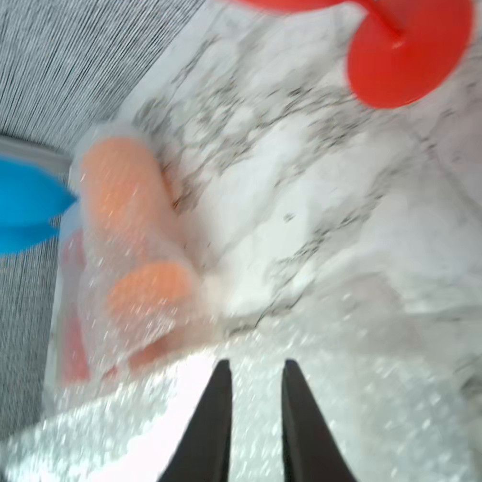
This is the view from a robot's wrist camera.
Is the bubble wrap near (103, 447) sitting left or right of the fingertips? Going by the photo, left.
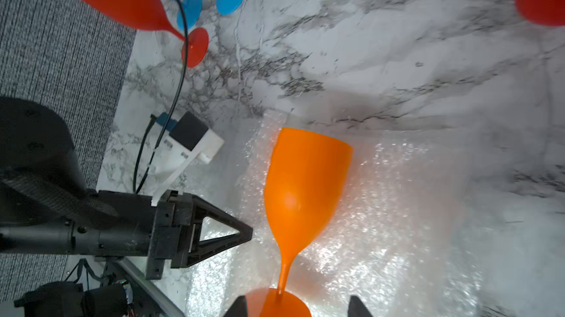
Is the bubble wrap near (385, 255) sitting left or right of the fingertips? Going by the photo, right.
